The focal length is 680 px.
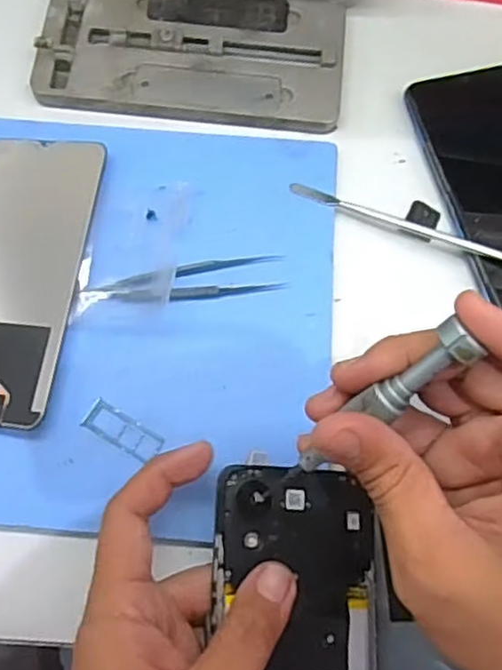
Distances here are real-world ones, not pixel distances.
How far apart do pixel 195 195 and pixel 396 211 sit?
0.368ft

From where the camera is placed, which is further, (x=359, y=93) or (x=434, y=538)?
(x=359, y=93)

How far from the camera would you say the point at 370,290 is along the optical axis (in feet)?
1.215

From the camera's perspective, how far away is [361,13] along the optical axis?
41.6cm

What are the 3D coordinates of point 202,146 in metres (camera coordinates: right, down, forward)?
(-0.028, -0.107, 0.381)

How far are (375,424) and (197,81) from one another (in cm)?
24.3

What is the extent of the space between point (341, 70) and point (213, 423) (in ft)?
0.726

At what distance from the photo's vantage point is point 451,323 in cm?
23.3

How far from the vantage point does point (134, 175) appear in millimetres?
371

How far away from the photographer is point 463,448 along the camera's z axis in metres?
0.263

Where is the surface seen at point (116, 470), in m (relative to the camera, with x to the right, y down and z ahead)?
(-0.064, 0.064, 0.326)

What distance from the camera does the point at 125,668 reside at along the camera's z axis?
0.249m

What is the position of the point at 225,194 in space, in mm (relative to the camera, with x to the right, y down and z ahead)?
(-14, -78, 373)

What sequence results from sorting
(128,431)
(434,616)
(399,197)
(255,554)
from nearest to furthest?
(434,616) → (255,554) → (128,431) → (399,197)

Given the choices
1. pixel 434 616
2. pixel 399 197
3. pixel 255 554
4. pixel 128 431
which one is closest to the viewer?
pixel 434 616

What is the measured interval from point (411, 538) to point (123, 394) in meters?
0.161

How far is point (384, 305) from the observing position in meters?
0.368

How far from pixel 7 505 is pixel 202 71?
0.258m

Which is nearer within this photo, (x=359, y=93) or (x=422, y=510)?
(x=422, y=510)

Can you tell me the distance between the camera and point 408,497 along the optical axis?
238 millimetres

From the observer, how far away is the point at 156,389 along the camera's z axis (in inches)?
13.35

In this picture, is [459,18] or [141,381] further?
[459,18]

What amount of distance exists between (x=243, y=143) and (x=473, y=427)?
0.209m
